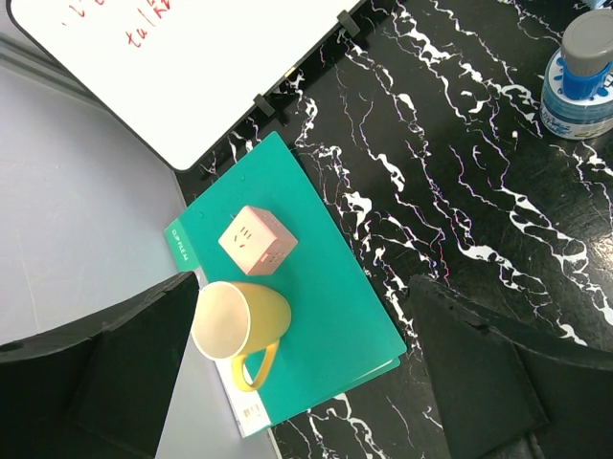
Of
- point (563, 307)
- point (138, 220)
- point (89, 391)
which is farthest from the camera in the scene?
point (138, 220)

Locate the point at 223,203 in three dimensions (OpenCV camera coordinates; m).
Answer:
(-0.118, -0.042, 0.523)

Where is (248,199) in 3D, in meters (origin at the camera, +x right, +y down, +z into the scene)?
(-0.080, -0.046, 0.507)

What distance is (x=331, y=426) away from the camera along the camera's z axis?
422 mm

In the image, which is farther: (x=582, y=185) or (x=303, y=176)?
(x=303, y=176)

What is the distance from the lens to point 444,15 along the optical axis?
41.6 centimetres

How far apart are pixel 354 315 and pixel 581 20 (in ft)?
1.044

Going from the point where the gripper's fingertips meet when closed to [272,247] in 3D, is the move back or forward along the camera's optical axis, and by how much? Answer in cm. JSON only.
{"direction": "forward", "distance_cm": 28.0}

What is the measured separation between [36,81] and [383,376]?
23.94 inches

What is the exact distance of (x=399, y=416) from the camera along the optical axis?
38.7 centimetres

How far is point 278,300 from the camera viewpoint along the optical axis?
17.45 inches

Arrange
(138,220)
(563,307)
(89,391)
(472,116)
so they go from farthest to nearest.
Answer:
1. (138,220)
2. (472,116)
3. (563,307)
4. (89,391)

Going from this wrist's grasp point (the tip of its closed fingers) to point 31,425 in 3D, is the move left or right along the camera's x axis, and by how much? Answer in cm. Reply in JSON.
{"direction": "left", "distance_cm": 4.5}

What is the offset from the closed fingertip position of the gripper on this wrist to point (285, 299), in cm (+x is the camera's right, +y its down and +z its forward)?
(-2.5, 6.4, 31.6)

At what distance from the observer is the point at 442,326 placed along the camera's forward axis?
116 millimetres

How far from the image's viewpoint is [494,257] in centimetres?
36.2

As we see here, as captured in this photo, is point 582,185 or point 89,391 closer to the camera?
point 89,391

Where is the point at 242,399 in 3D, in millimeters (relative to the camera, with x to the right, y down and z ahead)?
(-84, 214, 478)

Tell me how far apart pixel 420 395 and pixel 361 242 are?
0.173 m

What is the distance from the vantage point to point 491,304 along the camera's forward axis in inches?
14.11

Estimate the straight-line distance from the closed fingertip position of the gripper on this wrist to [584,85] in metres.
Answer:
0.263

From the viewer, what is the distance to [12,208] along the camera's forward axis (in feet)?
1.302

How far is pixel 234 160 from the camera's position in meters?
0.546

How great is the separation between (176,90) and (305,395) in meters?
0.426

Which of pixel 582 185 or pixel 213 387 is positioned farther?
pixel 213 387

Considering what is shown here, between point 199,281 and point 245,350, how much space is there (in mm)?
187

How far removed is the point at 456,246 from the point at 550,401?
0.334m
